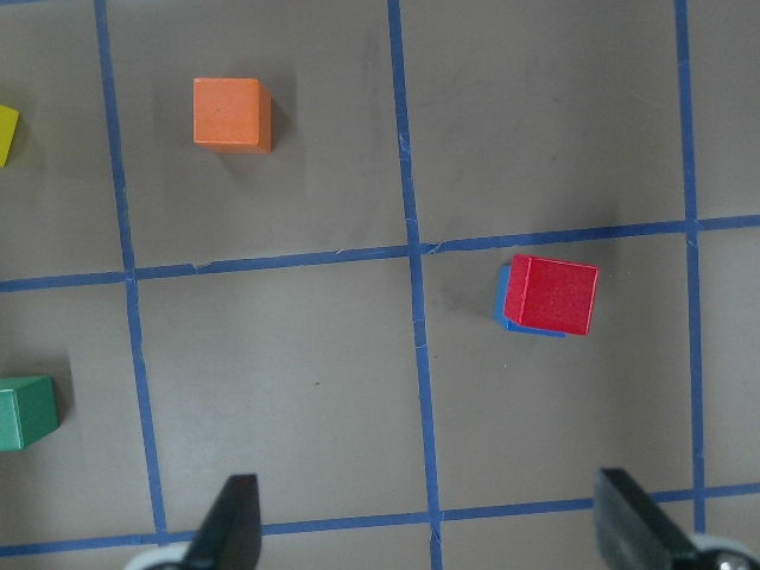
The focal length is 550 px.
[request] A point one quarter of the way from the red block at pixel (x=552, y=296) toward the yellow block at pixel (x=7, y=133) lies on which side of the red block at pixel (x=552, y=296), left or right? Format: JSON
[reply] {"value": "left"}
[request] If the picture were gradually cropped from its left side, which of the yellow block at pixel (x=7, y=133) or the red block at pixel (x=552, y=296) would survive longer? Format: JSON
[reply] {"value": "the red block"}
